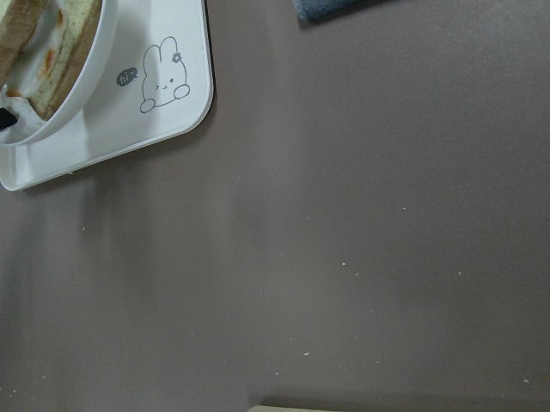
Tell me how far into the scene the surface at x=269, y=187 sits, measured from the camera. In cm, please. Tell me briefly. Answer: Roughly 30.5 cm from the viewpoint.
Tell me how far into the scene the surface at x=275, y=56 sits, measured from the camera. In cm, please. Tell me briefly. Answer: Roughly 31.2 cm from the viewpoint.
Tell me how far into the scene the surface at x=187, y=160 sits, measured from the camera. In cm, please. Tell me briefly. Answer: Roughly 34.5 cm from the viewpoint.
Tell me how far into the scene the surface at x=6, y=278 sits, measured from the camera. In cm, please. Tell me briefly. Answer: Roughly 45.8 cm from the viewpoint.
